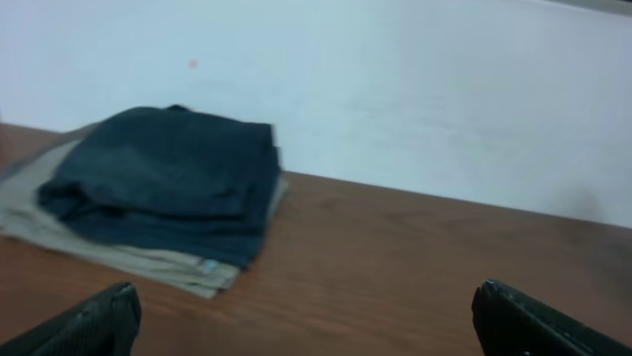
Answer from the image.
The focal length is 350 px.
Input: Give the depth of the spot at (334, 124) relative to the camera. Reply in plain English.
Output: That's 61.0cm.
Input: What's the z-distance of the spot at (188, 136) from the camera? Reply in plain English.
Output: The depth is 47.8cm.
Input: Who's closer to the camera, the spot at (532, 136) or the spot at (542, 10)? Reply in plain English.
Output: Pretty sure it's the spot at (542, 10).
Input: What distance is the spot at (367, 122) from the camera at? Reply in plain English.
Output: About 60.8cm.
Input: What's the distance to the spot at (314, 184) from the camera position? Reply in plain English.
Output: The spot at (314, 184) sits about 62.8cm away.
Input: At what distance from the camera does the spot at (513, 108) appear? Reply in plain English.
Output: 59.7cm or so.
